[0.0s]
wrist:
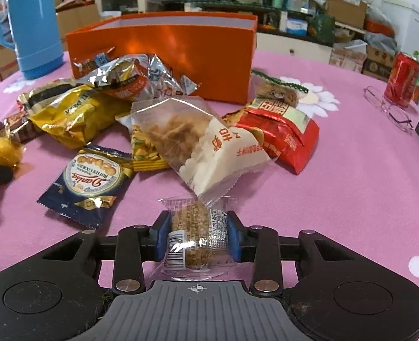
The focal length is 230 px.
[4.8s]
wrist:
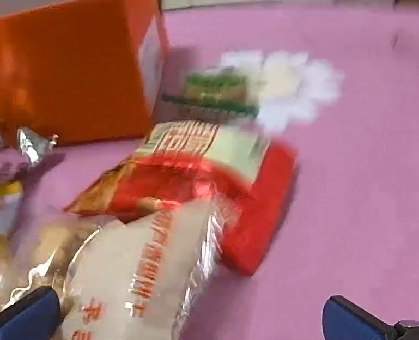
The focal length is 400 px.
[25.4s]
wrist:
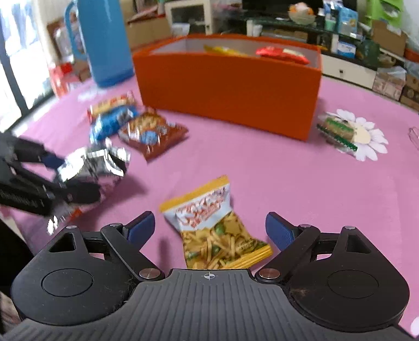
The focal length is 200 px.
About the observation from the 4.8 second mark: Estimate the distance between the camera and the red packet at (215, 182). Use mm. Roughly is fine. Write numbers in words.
One hundred ninety-eight millimetres
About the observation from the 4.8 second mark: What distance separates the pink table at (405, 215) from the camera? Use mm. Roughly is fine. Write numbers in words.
Two hundred three millimetres
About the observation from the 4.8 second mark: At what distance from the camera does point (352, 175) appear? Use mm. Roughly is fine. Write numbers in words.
Two hundred thirty-three millimetres
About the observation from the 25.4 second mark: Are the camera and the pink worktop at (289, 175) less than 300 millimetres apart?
Yes
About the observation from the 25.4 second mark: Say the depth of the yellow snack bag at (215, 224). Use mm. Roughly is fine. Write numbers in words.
One hundred fifty-four millimetres
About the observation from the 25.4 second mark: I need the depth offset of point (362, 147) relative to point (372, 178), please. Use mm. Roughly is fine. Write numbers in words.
Thirty-nine millimetres
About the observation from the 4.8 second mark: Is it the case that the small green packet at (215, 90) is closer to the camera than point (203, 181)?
No
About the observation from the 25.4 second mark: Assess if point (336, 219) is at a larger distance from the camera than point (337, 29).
No
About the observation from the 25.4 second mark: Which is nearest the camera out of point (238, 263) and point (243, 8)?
Point (238, 263)
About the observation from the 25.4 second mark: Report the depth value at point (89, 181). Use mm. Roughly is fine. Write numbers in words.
One hundred seventy-four millimetres
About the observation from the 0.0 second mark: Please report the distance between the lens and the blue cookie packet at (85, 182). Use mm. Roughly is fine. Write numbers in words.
One hundred seventy-two millimetres
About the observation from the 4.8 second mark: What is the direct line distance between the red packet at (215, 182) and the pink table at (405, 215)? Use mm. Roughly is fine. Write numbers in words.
One hundred six millimetres
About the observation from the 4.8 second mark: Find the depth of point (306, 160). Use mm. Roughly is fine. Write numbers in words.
Two hundred forty-seven millimetres
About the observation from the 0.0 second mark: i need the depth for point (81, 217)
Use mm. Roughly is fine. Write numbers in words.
One hundred fifty-six millimetres
